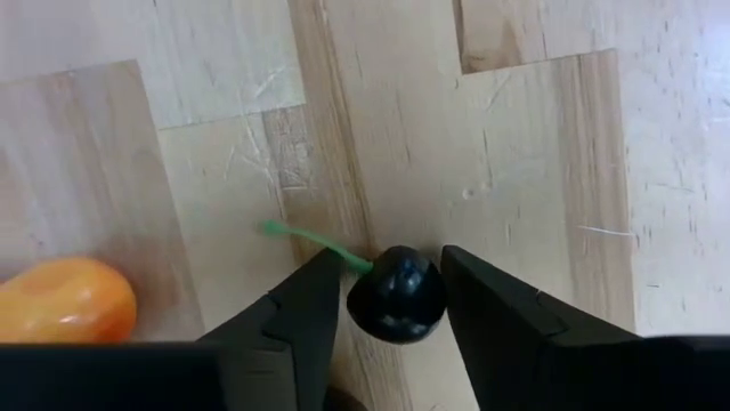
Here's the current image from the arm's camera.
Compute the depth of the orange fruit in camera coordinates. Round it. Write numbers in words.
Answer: nine centimetres
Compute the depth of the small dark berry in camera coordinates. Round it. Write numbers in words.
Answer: nine centimetres
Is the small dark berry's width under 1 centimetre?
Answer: no
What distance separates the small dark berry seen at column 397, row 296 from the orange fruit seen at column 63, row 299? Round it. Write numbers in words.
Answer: eight centimetres
